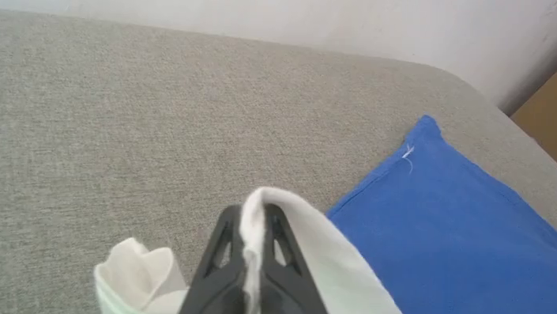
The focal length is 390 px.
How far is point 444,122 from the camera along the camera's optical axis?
421 millimetres

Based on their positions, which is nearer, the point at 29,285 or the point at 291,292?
the point at 291,292

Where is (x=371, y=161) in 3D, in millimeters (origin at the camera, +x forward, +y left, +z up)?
(314, -73, -4)

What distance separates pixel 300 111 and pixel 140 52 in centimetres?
14.2

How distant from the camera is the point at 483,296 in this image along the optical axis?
24.5 cm

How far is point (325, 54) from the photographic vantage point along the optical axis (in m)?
0.451

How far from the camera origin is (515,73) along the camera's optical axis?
0.982 m

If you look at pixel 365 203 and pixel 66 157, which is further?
pixel 365 203

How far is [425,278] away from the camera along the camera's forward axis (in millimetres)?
240

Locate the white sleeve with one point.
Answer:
(346,312)

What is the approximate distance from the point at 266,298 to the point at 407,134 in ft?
1.038

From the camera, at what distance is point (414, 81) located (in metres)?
0.481

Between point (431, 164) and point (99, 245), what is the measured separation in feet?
0.876

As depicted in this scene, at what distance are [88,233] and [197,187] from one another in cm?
6.5

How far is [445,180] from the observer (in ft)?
1.070

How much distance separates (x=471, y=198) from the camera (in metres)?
0.321

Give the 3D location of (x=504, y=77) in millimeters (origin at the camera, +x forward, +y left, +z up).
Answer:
(971, -552, 196)

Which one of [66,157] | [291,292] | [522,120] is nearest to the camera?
[291,292]
